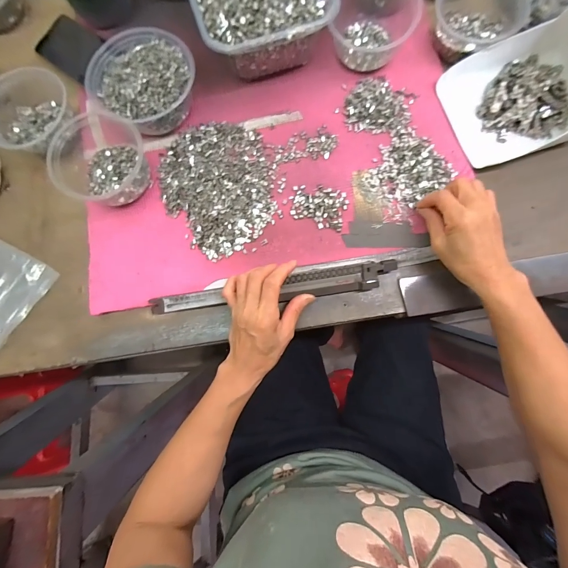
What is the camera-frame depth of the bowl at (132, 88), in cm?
40.3
